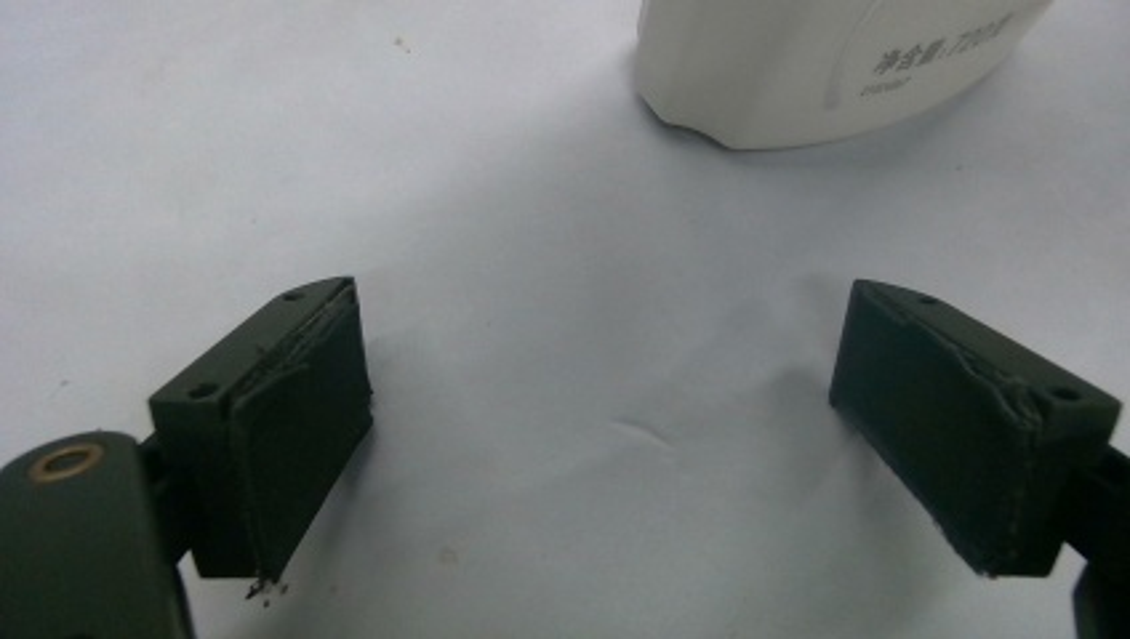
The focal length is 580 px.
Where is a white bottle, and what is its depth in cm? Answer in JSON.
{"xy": [774, 73], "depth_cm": 10.4}
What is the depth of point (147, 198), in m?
0.12
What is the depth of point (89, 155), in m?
0.12
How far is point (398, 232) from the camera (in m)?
0.12
